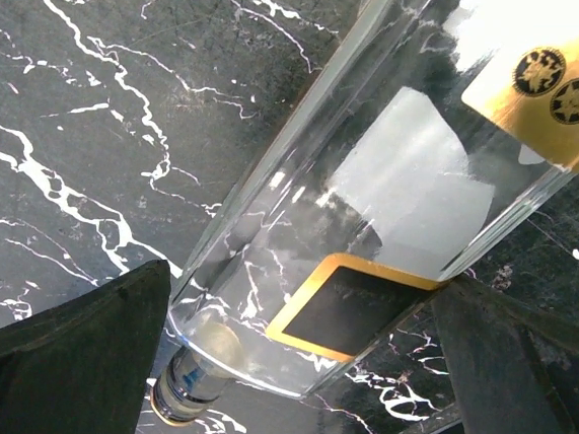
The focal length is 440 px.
Guess how far the point at (203, 99) is from the lens.
1: 16.8 cm
2: 4.1 cm
3: 8.3 cm
1
Is it the point at (239, 328) or the point at (549, 121) that's closer to the camera?
1: the point at (239, 328)
2: the point at (549, 121)
2
How far does the point at (166, 186) lie from the point of view of this shot?
1: 40.3 cm
2: 9.3 cm
3: 19.3 cm
3
How far are the point at (275, 95) and the point at (239, 328) from each other?
1: 8.3 cm
2: 14.5 cm
1
How far away from the viewer does the point at (430, 68) sit?
1: 9.0 cm
2: 35.4 cm
3: 17.9 cm
1
how far away is the point at (275, 95) from the camera in this shot
1: 16.1 cm
2: 26.2 cm
1
Find the distance between the point at (438, 399) and the camera.
1: 49.4 cm
2: 197.9 cm
3: 98.9 cm
4: 24.7 cm
4
